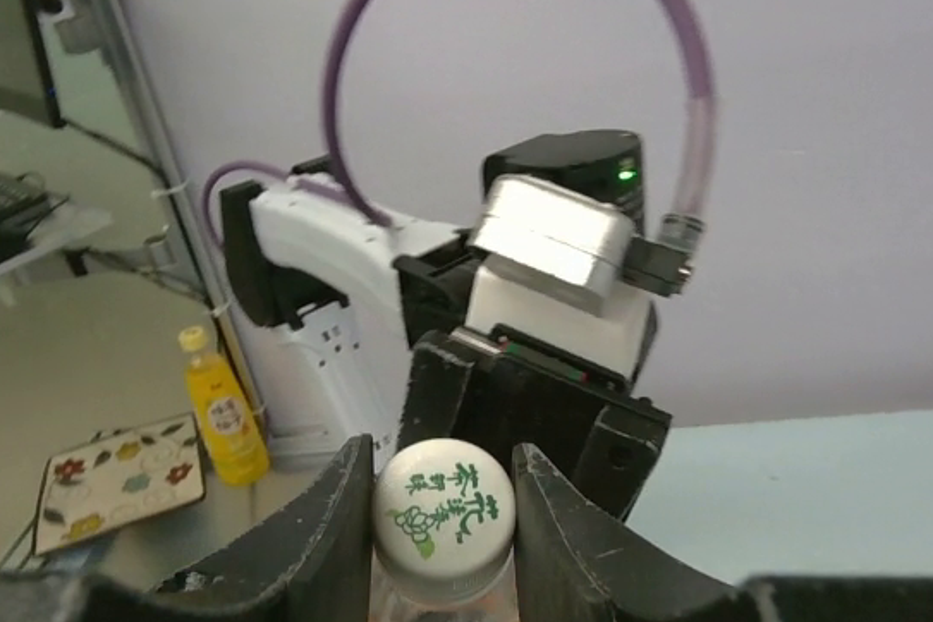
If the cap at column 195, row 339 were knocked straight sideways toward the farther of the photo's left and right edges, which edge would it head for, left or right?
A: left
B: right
B: right
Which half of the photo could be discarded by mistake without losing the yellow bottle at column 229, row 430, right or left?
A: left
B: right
B: right
